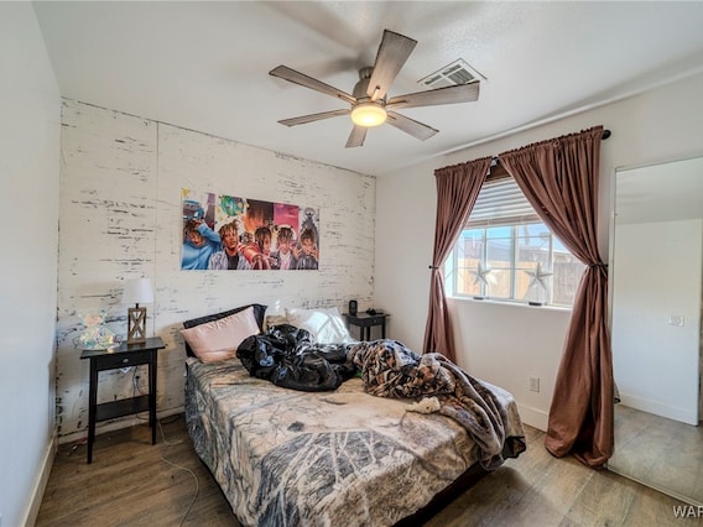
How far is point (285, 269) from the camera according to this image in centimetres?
349

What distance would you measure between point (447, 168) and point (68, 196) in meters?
3.44

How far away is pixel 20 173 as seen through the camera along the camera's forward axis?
1.38 meters

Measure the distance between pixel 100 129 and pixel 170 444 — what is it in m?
2.59

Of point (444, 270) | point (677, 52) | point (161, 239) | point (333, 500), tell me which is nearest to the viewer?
point (333, 500)

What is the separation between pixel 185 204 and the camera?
2839mm

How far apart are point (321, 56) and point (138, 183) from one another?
6.32ft

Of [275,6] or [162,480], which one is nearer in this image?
[275,6]

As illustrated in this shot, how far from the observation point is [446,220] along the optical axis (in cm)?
333

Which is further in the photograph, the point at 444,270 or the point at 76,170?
the point at 444,270

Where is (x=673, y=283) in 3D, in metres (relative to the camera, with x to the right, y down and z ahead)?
(2.19, 0.14, 2.11)

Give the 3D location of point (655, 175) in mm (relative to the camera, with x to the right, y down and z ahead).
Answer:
(2115, -617, 2168)

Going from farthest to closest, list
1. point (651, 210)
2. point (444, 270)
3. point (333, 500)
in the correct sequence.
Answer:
point (444, 270)
point (651, 210)
point (333, 500)

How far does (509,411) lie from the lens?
79.0 inches

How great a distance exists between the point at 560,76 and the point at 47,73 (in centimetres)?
323

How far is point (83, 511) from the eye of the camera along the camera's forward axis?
5.61 ft

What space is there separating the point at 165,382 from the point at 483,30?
353 centimetres

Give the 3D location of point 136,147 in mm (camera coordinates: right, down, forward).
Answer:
(-1860, -1001, 2613)

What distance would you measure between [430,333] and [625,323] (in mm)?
1640

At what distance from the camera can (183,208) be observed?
9.30 ft

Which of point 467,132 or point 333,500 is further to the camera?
point 467,132

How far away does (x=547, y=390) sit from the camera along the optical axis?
8.71 feet

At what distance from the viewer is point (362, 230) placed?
419 centimetres
